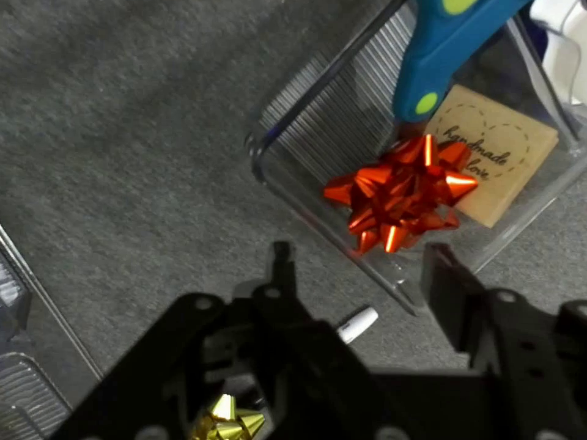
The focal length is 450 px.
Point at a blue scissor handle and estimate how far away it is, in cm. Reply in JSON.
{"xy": [458, 23], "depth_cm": 14.7}
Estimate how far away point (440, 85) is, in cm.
17.0
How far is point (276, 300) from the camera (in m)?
0.121
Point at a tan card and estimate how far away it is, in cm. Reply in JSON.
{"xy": [510, 141], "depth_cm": 20.4}
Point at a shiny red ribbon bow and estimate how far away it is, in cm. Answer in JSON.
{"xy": [396, 190], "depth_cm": 19.1}
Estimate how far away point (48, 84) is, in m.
0.177
